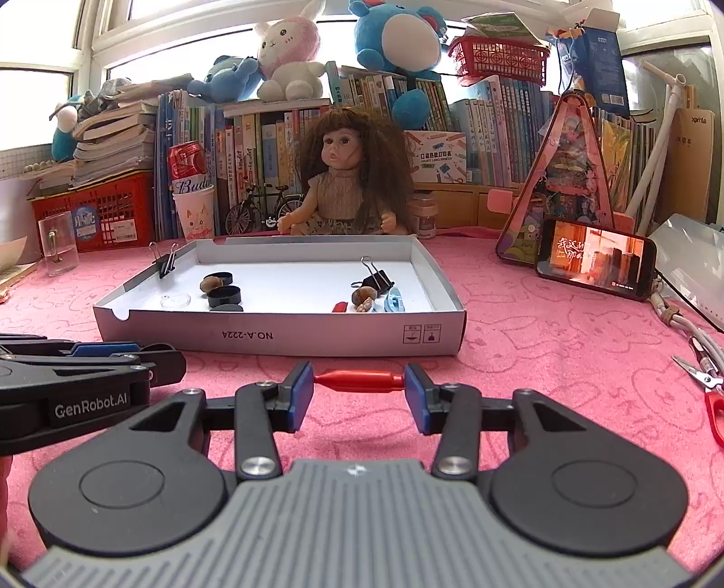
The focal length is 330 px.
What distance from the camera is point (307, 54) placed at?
22.98 inches

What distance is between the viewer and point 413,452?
15.7 cm

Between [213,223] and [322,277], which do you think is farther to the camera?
[213,223]

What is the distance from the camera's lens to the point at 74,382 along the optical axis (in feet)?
0.25

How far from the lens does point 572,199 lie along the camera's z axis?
0.39m

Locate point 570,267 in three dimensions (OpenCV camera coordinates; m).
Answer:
(0.272, -0.026, 0.370)

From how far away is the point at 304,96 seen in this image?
568 millimetres

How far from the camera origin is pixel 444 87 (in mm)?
587

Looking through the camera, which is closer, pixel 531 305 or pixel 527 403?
pixel 527 403

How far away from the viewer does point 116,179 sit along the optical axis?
0.52 m

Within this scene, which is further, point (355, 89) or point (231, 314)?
point (355, 89)

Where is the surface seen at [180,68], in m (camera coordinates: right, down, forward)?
(-0.474, -0.586, 0.669)

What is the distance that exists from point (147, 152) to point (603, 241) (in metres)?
0.77

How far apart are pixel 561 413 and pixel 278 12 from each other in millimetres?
924

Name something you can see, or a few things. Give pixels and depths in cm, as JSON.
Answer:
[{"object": "red peg", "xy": [359, 381], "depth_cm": 14.6}, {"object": "lit phone", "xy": [594, 258], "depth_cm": 35.2}]

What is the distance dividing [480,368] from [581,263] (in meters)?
0.26

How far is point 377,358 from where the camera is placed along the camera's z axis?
23.9cm

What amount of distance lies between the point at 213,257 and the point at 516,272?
1.354 ft
